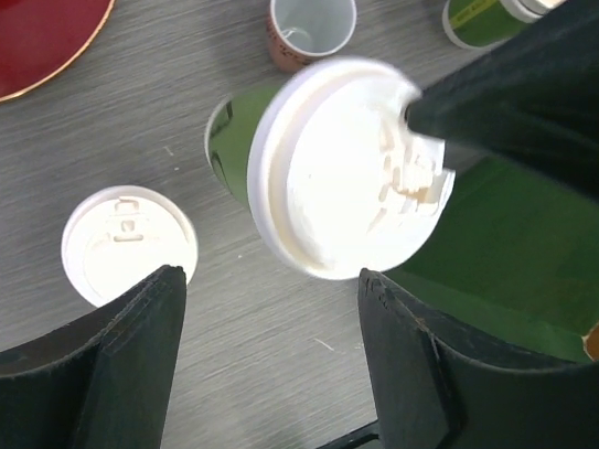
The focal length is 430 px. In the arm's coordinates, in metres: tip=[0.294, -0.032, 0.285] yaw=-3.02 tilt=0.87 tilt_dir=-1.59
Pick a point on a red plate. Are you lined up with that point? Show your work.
Red plate: at (28, 11)
Where the gripper would land, going straight down: (227, 234)
Offset right in the image: about -0.173 m
Offset up in the image: about 0.196 m
Image right, in the arm's axes = (cos(yaw), sin(yaw)) = (cos(-3.02), sin(-3.02)) = (-0.993, -0.121)
Image up, in the arm's axes = (-sin(yaw), cos(yaw)) = (0.121, -0.993)
Move = offset right * image right + offset up * image up = -0.173 * (-0.993, -0.121) + 0.196 * (0.121, -0.993) = (0.196, -0.174) m
New position = tip + move = (0.294, -0.032) + (0.196, -0.174) = (0.490, -0.206) m
Length of the move = sqrt(0.196^2 + (-0.174)^2) = 0.262 m
Lined up (within 0.02 m)? 0.262 >= 0.02, so no
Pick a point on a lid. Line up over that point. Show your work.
Lid: at (126, 232)
Where the gripper would land, going straight down: (227, 234)
Offset right in the image: about -0.075 m
Offset up in the image: about 0.008 m
Image right, in the arm's axes = (cos(yaw), sin(yaw)) = (cos(-3.02), sin(-3.02)) = (-0.993, -0.121)
Image up, in the arm's axes = (-sin(yaw), cos(yaw)) = (0.121, -0.993)
Move = offset right * image right + offset up * image up = -0.075 * (-0.993, -0.121) + 0.008 * (0.121, -0.993) = (0.075, 0.001) m
New position = tip + move = (0.294, -0.032) + (0.075, 0.001) = (0.369, -0.031) m
Length of the move = sqrt(0.075^2 + 0.001^2) = 0.075 m
Lined up before moving (within 0.02 m)? 0.075 >= 0.02, so no
